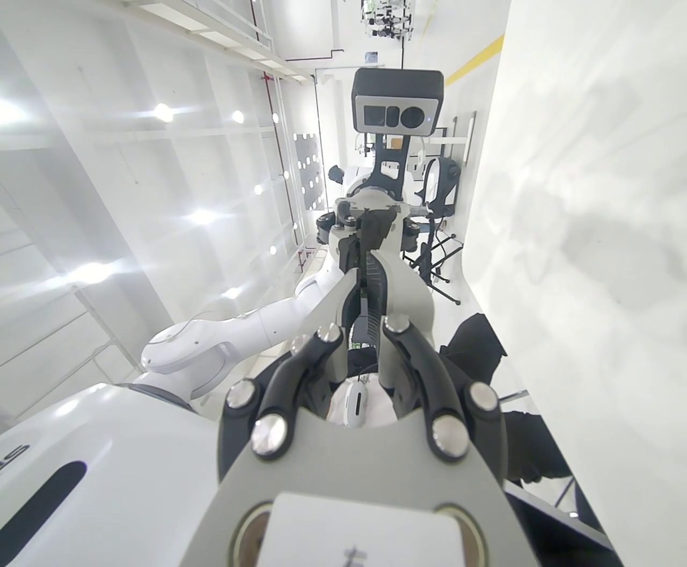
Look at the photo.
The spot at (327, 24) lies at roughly 17.5 feet from the camera.
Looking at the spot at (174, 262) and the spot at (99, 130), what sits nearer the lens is the spot at (99, 130).
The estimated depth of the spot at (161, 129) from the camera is 12.4 feet.
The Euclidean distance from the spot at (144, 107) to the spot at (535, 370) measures 17.9 feet.
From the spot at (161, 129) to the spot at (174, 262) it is 6.9 feet.
